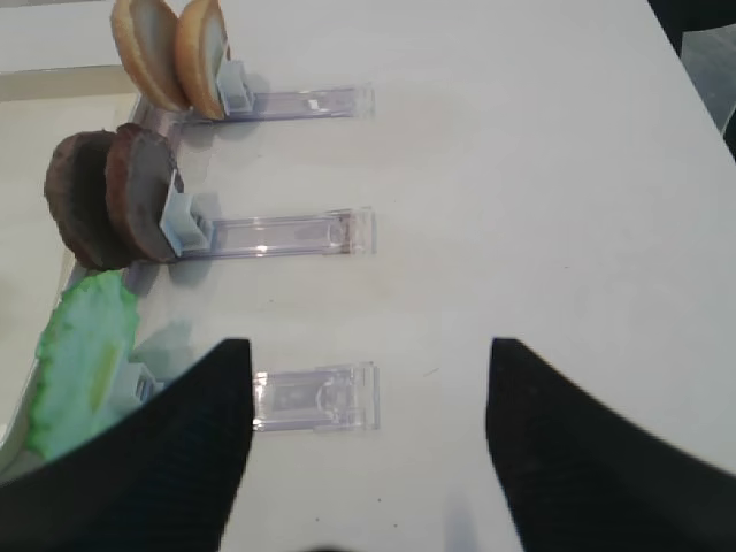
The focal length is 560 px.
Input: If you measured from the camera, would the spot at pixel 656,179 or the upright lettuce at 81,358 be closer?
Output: upright lettuce at 81,358
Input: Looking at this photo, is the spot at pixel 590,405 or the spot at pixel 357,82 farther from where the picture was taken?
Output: spot at pixel 357,82
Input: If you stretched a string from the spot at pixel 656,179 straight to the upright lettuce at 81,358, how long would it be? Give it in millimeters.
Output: 395
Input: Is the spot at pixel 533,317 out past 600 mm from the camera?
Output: no
